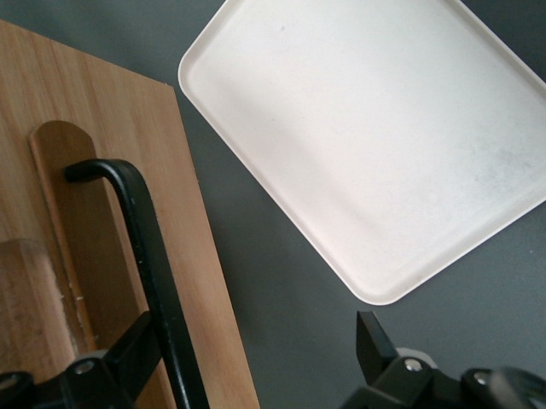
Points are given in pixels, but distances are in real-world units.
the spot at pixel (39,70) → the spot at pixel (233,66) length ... 0.26 metres.
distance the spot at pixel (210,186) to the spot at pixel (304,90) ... 0.17 metres.
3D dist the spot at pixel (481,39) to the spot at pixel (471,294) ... 0.26 metres.
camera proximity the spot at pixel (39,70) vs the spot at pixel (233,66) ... The spot at pixel (39,70).
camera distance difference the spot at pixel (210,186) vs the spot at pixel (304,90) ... 0.06 metres.
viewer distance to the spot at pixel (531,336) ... 0.33 metres.
